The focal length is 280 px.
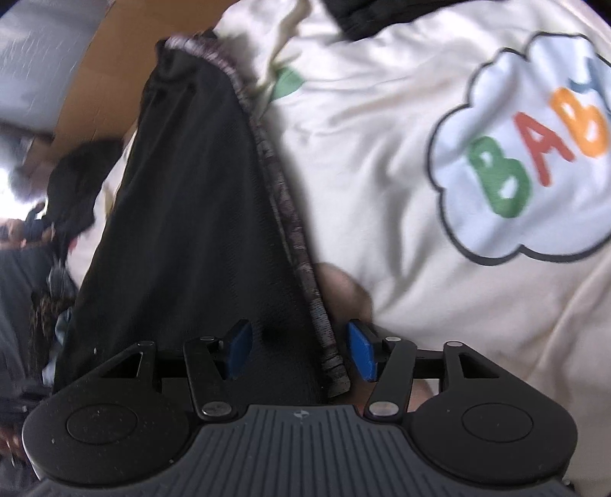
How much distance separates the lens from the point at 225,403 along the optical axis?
6.1 centimetres

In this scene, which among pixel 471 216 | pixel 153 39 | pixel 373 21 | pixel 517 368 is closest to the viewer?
pixel 517 368

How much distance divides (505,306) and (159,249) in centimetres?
25.5

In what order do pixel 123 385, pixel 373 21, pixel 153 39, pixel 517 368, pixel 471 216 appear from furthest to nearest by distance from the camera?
1. pixel 153 39
2. pixel 373 21
3. pixel 471 216
4. pixel 517 368
5. pixel 123 385

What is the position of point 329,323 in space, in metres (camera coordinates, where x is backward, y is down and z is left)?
(-0.146, 0.034, -0.015)

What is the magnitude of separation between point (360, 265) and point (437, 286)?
45 millimetres

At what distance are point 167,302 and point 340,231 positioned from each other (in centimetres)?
14.9

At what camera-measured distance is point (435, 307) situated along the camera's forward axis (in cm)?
13.3

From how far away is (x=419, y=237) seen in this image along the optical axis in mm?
144

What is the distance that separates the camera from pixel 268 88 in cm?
22.7

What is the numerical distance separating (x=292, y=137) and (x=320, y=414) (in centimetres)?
18.9

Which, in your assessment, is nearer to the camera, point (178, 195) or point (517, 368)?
point (517, 368)

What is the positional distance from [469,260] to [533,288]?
3.8 centimetres

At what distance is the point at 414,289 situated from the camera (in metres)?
0.143

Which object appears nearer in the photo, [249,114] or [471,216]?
[471,216]

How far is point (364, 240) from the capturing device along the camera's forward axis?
15.7 cm

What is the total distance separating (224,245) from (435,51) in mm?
199

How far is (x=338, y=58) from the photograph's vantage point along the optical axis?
0.187 metres

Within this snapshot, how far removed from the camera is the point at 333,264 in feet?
0.542

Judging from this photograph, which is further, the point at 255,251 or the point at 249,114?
the point at 249,114

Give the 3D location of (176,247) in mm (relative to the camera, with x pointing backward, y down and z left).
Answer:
(-215, -9, 102)

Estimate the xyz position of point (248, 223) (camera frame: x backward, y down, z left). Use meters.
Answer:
(-0.174, -0.022, 0.033)

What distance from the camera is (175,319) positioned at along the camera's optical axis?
0.667ft
